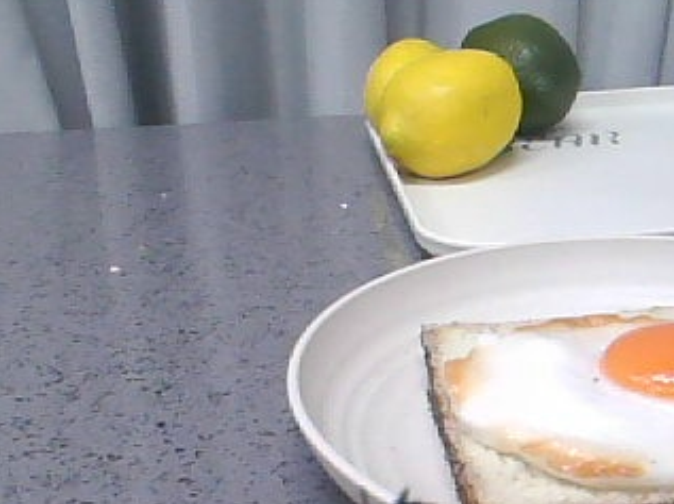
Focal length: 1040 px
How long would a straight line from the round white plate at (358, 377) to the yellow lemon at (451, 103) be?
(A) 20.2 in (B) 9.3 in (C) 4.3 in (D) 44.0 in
(B) 9.3 in
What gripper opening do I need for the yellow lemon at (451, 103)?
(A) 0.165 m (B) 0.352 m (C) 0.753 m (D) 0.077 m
(D) 0.077 m
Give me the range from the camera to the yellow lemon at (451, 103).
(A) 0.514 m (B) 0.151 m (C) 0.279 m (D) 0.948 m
(A) 0.514 m
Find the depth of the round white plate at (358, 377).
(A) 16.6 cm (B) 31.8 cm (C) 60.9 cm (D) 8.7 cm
(B) 31.8 cm
